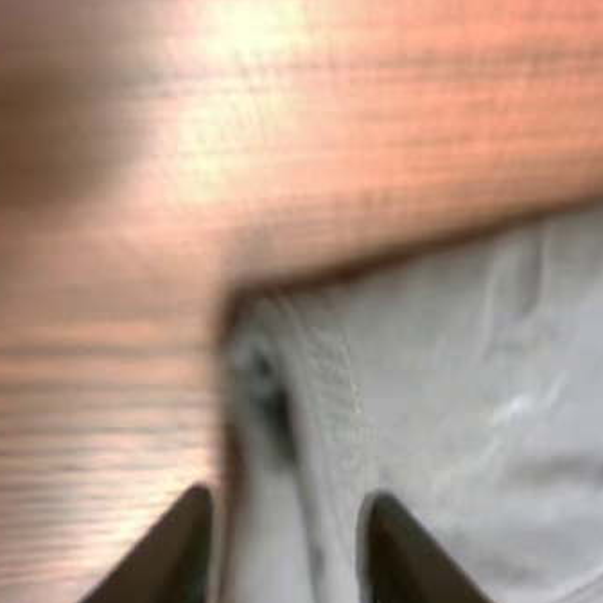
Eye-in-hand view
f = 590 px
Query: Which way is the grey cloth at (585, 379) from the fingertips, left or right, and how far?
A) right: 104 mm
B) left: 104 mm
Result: A) right: 104 mm
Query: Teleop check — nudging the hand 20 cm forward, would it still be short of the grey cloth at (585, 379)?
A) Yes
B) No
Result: B) No
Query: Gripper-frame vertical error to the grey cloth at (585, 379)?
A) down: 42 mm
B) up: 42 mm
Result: A) down: 42 mm
